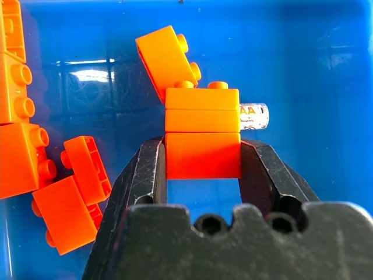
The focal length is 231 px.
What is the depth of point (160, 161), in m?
0.083
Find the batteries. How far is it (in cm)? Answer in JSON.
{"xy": [255, 116], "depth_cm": 11.4}
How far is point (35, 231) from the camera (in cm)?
12.5
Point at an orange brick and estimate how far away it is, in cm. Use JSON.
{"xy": [203, 119], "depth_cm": 9.7}
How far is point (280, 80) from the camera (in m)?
0.143
